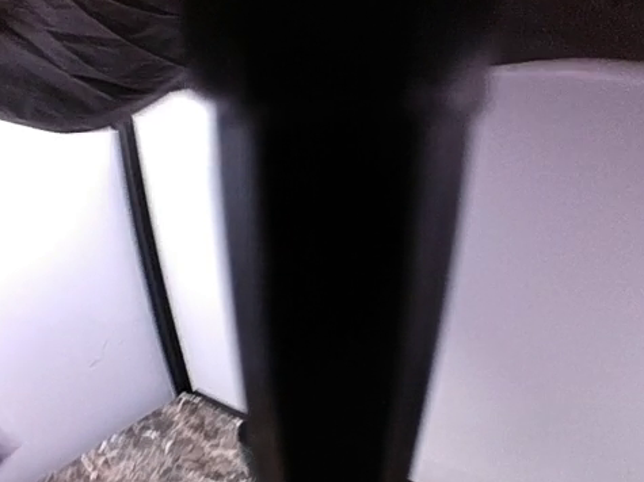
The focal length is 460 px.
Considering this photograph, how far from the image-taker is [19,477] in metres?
0.564

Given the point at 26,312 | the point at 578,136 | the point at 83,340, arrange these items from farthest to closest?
the point at 83,340 > the point at 26,312 > the point at 578,136

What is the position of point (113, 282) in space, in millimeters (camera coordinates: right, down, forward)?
(-352, 66, 728)

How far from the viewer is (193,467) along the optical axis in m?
0.600

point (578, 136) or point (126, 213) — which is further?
point (126, 213)

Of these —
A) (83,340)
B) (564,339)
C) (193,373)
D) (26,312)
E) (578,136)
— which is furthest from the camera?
(193,373)

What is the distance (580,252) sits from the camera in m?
0.360

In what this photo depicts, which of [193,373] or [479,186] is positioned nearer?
[479,186]

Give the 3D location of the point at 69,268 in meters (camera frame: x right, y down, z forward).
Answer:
(-0.400, 0.039, 0.663)

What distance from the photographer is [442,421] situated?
495 millimetres

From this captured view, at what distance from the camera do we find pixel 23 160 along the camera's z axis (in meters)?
0.586

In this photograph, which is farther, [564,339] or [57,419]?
[57,419]

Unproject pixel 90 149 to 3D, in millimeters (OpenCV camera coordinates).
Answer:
(-372, -152, 677)

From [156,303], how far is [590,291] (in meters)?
0.682

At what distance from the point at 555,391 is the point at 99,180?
0.707 meters

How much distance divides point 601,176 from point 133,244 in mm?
699

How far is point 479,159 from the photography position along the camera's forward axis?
39.5 centimetres

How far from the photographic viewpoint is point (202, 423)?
70.4 cm

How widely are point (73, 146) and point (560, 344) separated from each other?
2.336 feet

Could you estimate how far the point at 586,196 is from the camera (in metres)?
0.345

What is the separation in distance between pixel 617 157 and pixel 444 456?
15.32 inches

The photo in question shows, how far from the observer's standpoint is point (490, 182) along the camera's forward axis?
1.299 ft

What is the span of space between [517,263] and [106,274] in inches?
24.64
